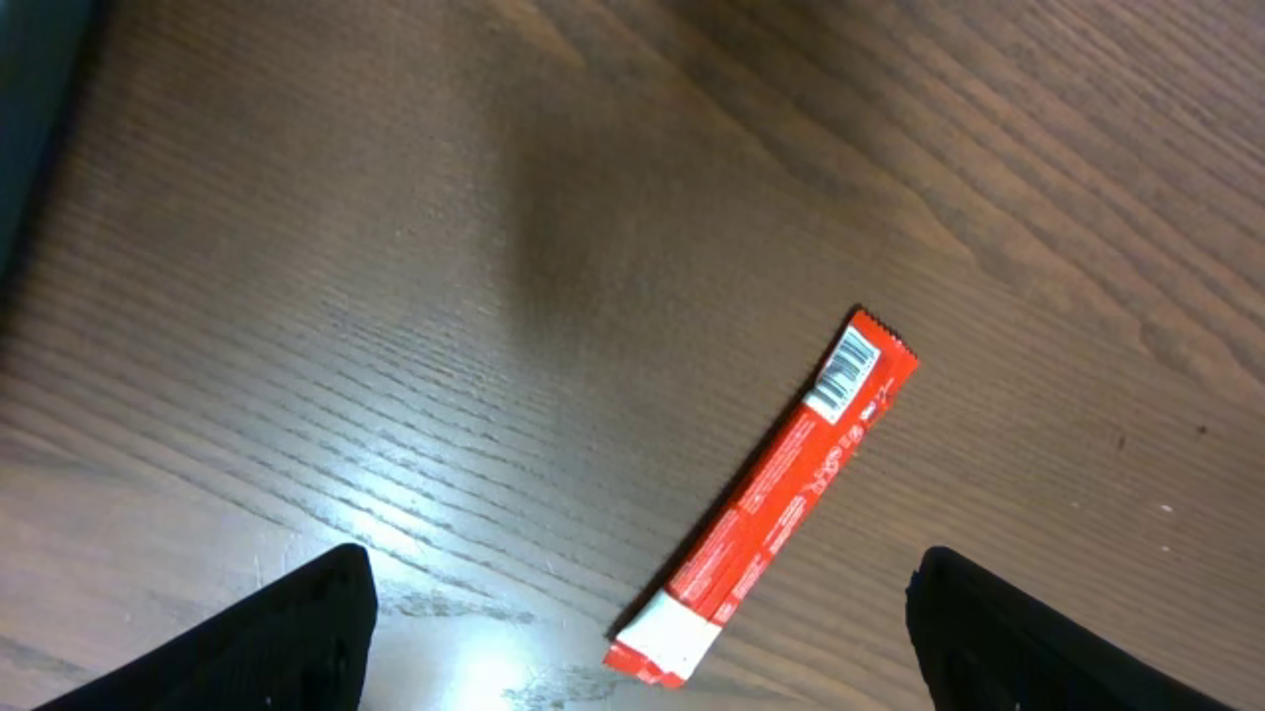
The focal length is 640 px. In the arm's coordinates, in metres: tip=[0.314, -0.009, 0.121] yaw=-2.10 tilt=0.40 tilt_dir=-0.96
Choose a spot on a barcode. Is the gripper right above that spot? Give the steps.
Barcode: pixel (854, 356)
Spot straight below the gripper: (568, 418)
Gap right in the picture ≈ 0.102 m
Gap up in the picture ≈ 0.023 m
Picture right, in the arm's axes = (cos(yaw), sin(yaw)) = (cos(-2.10), sin(-2.10)) = (-0.505, -0.863)
Picture up, in the arm's axes = (-sin(yaw), cos(yaw)) = (0.863, -0.505)
Move = gap right · picture right + gap up · picture up = 0.102 · (-0.505, -0.863) + 0.023 · (0.863, -0.505) = (-0.032, -0.100) m
Target = tip + move = (0.314, -0.009) + (-0.032, -0.100) = (0.282, -0.109) m
Distance to move = √((-0.032)² + (-0.100)²) = 0.105 m
Lined up (within 0.02 m)? 0.105 ≥ 0.02, so no
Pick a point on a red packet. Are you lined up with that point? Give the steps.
Red packet: pixel (661, 644)
Spot straight below the gripper: (568, 418)
Gap right in the picture ≈ 0.033 m
Gap up in the picture ≈ -0.082 m
Picture right, in the arm's axes = (cos(yaw), sin(yaw)) = (cos(-2.10), sin(-2.10)) = (-0.505, -0.863)
Picture up, in the arm's axes = (-sin(yaw), cos(yaw)) = (0.863, -0.505)
Move = gap right · picture right + gap up · picture up = 0.033 · (-0.505, -0.863) + (-0.082) · (0.863, -0.505) = (-0.087, 0.013) m
Target = tip + move = (0.314, -0.009) + (-0.087, 0.013) = (0.227, 0.004) m
Distance to move = √((-0.087)² + 0.013²) = 0.088 m
Lined up (within 0.02 m)? 0.088 ≥ 0.02, so no
